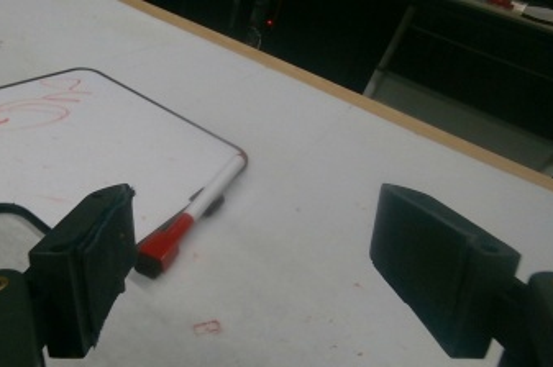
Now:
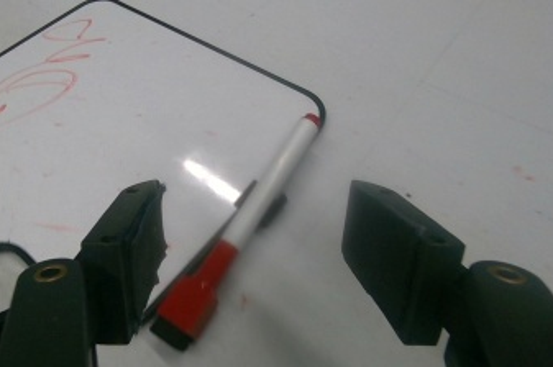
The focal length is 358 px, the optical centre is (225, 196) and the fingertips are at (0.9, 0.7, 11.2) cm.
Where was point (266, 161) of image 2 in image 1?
[210, 178]
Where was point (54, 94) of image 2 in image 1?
[51, 119]
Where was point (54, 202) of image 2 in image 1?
[53, 184]
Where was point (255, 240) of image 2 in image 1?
[200, 222]
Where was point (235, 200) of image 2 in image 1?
[189, 197]
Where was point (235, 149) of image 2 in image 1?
[188, 170]
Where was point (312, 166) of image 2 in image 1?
[239, 186]
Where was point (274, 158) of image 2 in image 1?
[216, 175]
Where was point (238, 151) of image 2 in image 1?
[190, 171]
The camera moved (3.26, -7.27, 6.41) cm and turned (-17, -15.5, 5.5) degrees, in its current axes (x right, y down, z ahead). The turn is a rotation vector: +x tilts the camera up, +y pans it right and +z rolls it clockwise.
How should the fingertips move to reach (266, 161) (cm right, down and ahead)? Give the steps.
In image 1: (210, 178)
Lens distortion: small
Corrected for the turn = (210, 178) rotated by (17, 15.5, -5.5) degrees = (304, 61)
Parallax in y = 61 - 161 = -100 px
Pixels from centre = 61 - 196 = -135 px
Depth = (focal length × move down - pixels from centre × move ahead) / parallax = (358 × (-7.27) - (-135) × 6.41) / (-100) = (-2602.66 - (-865.35)) / (-100) = -1737.31 / (-100) = 17.4 cm
Right of the camera = (x - centre x) × depth / focal length = (266 - 225) × 17.4 / 358 = 2.0 cm
Down from the camera = (y - centre y) × depth / focal length = (161 - 196) × 17.4 / 358 = -1.7 cm
From the fingertips = (right, down, depth) - fingertips = (2.0, -1.7, 17.4) - (0.9, 0.7, 11.2) = (1.1, -2.4, 6.2) cm
If I closed now, would that point be between the fingertips? no
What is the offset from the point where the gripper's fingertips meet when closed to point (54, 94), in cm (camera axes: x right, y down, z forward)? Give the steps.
In image 1: (51, 119)
Lens distortion: small
Corrected for the turn = (51, 119) rotated by (17, 15.5, -5.5) degrees = (137, 24)
Parallax in x = 137 - 54 = 83 px
Pixels from centre = 137 - 225 = -88 px
Depth = (focal length × move right - pixels from centre × move ahead) / parallax = (358 × 3.26 - (-88) × 6.41) / 83 = (1167.08 - (-564.08)) / 83 = 1731.16 / 83 = 20.9 cm
Right of the camera = (x - centre x) × depth / focal length = (54 - 225) × 20.9 / 358 = -10.0 cm
Down from the camera = (y - centre y) × depth / focal length = (94 - 196) × 20.9 / 358 = -6.0 cm
From the fingertips = (right, down, depth) - fingertips = (-10.0, -6.0, 20.9) - (0.9, 0.7, 11.2) = (-10.9, -6.7, 9.7) cm
If I closed now, would that point be between the fingertips? no
